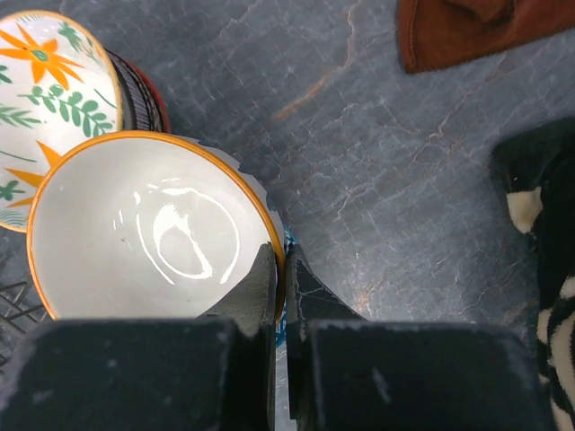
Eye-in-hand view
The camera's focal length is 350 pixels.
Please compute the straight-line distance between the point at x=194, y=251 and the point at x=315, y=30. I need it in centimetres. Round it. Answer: 21 centimetres
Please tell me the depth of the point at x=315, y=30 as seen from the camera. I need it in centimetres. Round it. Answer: 28 centimetres
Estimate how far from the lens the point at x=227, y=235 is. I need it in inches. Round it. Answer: 7 inches
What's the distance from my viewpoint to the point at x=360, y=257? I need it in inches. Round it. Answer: 11 inches
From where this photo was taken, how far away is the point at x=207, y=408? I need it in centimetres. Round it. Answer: 3 centimetres
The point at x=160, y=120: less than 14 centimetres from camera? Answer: no
